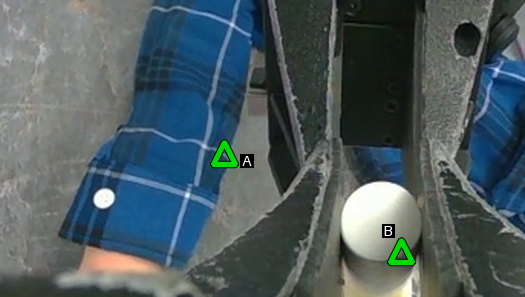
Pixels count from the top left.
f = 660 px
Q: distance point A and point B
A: approx. 370 mm
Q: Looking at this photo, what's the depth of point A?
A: approx. 488 mm
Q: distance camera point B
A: approx. 122 mm
